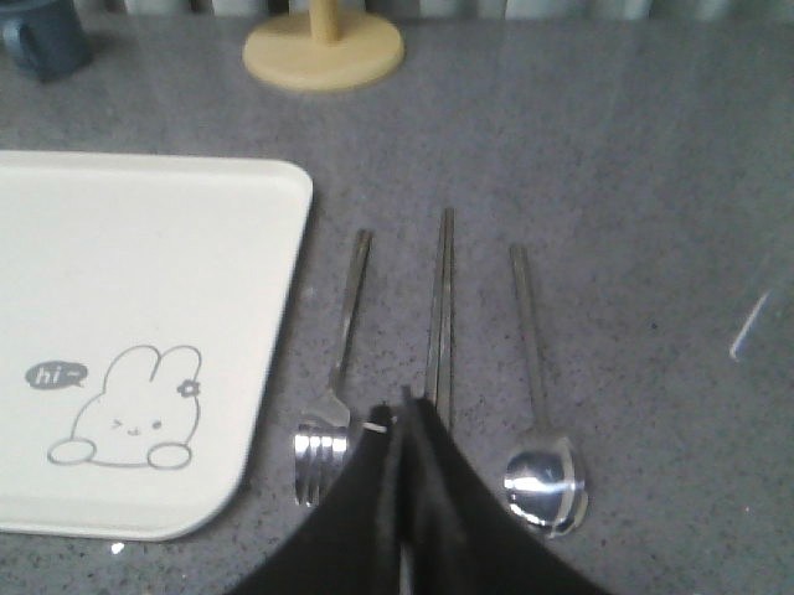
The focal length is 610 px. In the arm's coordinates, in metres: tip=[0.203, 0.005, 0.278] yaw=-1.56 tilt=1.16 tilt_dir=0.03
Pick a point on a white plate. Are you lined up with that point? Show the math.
White plate: at (147, 267)
Going straight down, the gripper lands: below the image
Error right in the image ≈ -0.166 m
Error up in the image ≈ 0.220 m
Image right, in the arm's axes = (cos(yaw), sin(yaw)) = (cos(-1.56), sin(-1.56)) = (0.011, -1.000)
Image up, in the arm's axes = (-sin(yaw), cos(yaw)) = (1.000, 0.011)
Move = error right × image right + error up × image up = -0.166 × (0.011, -1.000) + 0.220 × (1.000, 0.011) = (0.218, 0.168) m
Target = tip + move = (0.203, 0.005) + (0.218, 0.168) = (0.421, 0.173) m
Distance to move = √(0.218² + 0.168²) = 0.275 m
Lined up (within 0.02 m)? 0.275 ≥ 0.02, so no
